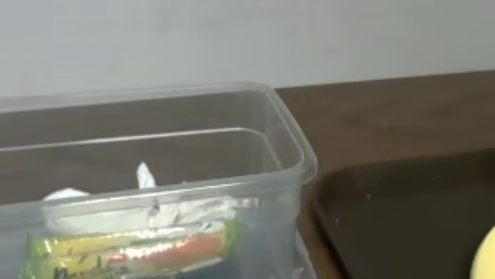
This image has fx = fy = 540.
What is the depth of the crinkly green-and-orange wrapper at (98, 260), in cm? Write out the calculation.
Physical size: about 9.6 cm
Endpoints: (25, 267), (230, 250)
Apparent size = sqrt((230 - 25)^2 + (267 - 250)^2) = 206 px
Distance from the camera = focal length * physical size / apparent size = 540 * 9.6 / 206 = 25.2 cm
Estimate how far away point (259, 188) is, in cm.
26.8
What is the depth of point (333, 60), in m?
0.627
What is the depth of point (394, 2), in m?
0.617
